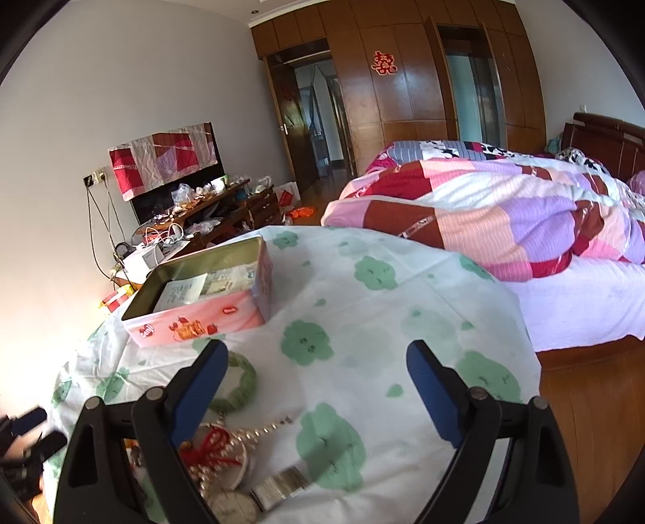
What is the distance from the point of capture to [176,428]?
59mm

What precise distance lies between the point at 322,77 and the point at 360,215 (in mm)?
4040

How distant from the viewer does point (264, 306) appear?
0.272 m

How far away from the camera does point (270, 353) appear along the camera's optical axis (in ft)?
0.752

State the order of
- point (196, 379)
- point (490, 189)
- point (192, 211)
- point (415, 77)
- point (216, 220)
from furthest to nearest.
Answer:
point (415, 77) → point (216, 220) → point (192, 211) → point (490, 189) → point (196, 379)

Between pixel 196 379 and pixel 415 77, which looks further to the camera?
pixel 415 77

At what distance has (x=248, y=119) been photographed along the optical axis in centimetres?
230.7

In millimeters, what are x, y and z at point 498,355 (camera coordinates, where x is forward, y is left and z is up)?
(150, -148, -64)

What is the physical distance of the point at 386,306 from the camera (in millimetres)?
242

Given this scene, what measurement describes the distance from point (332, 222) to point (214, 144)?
1.720 metres

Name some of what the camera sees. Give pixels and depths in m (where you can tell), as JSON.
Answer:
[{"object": "green jade-like bangle", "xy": [238, 383]}, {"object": "pink patchwork quilt", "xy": [504, 210], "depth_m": 0.416}]

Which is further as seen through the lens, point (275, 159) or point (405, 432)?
point (275, 159)

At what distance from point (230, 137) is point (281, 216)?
0.998 m

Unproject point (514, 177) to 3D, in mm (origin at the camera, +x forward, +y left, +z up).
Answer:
(471, -551, 271)

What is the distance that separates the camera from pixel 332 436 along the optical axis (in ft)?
0.478

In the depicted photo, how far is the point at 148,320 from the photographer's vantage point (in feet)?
0.812

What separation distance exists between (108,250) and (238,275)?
55.63 inches

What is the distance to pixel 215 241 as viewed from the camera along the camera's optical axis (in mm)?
1604
